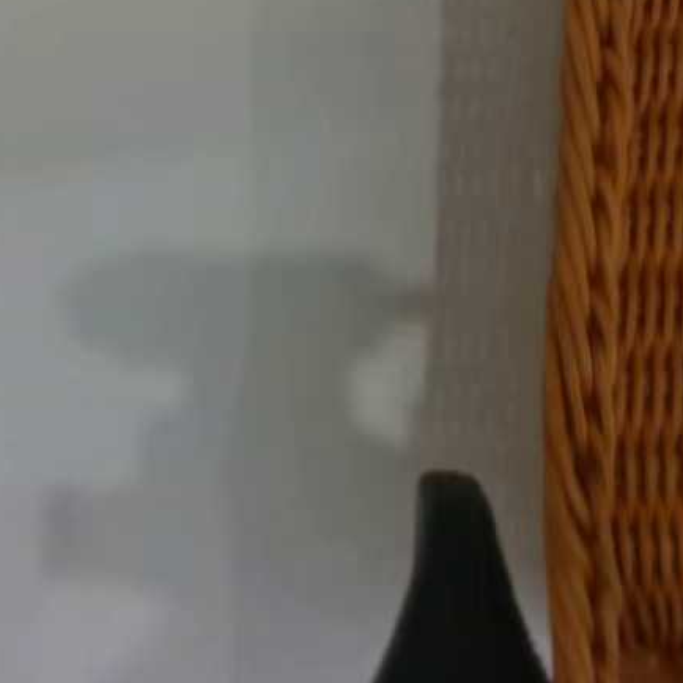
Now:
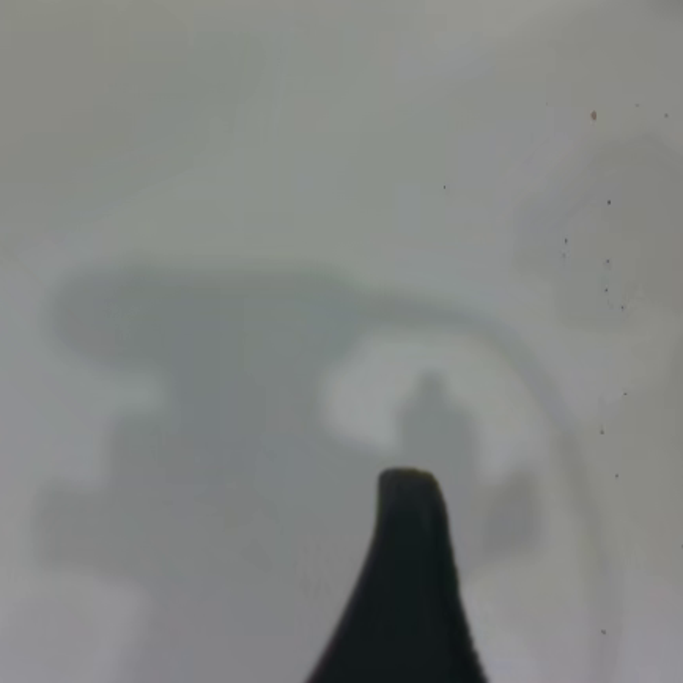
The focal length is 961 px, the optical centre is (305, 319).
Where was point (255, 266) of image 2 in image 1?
[127, 9]
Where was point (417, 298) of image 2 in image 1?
[286, 87]
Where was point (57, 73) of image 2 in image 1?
out of view
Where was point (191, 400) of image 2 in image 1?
[24, 127]
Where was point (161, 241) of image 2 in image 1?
out of view
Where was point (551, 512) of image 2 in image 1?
[362, 336]
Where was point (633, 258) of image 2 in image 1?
[515, 106]
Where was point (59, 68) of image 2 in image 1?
out of view
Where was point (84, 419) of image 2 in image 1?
out of view
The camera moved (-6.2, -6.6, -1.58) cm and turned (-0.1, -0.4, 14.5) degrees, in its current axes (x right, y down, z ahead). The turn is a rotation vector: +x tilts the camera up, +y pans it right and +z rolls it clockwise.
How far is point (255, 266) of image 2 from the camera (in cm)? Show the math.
Match in image 1: (127, 9)
Lens distortion: small
Without the rotation = (127, 9) rotated by (0.1, 0.4, -14.5) degrees = (62, 61)
Shift in y = 61 − 266 = -205 px
Pixels from centre = 61 − 319 = -258 px
Depth = (focal length × move down − pixels from centre × move ahead) / shift = (961 × (-6.6) − (-258) × (-1.58)) / (-205) = (-6342.6 − 407.64) / (-205) = -6750.24 / (-205) = 32.9 cm
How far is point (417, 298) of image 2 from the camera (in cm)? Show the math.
Match in image 1: (286, 87)
Lens distortion: small
Without the rotation = (286, 87) rotated by (0.1, 0.4, -14.5) degrees = (235, 97)
Shift in y = 97 − 298 = -201 px
Pixels from centre = 97 − 319 = -222 px
Depth = (focal length × move down − pixels from centre × move ahead) / shift = (961 × (-6.6) − (-222) × (-1.58)) / (-201) = (-6342.6 − 350.76) / (-201) = -6693.36 / (-201) = 33.3 cm
